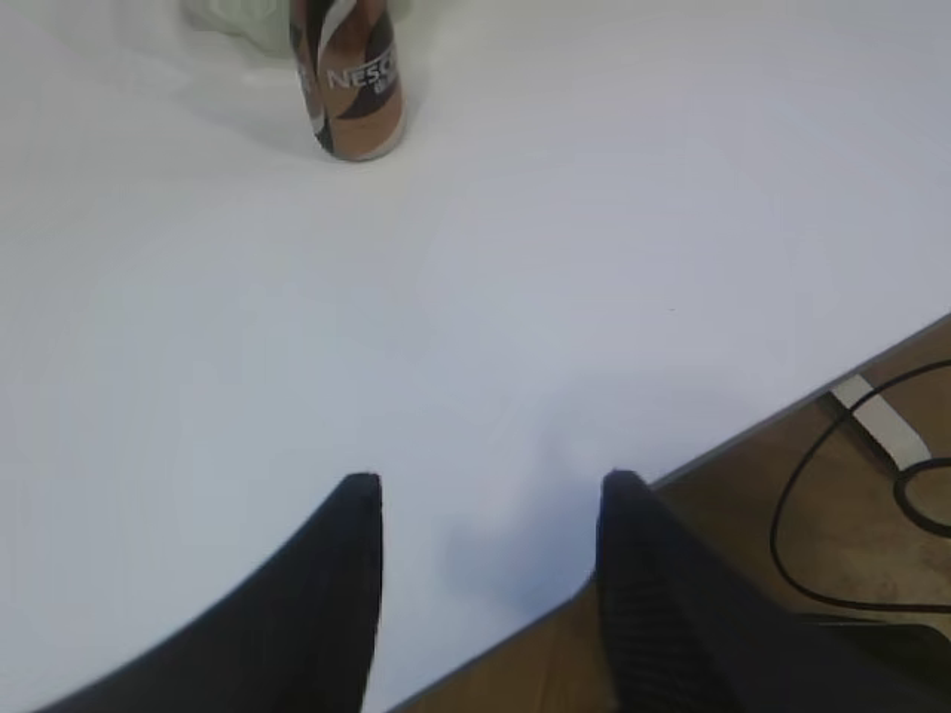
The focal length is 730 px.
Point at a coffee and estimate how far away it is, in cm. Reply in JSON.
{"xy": [351, 82], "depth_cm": 40.7}
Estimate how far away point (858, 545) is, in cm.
106.4
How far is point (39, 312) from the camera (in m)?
0.403
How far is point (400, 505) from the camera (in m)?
0.341
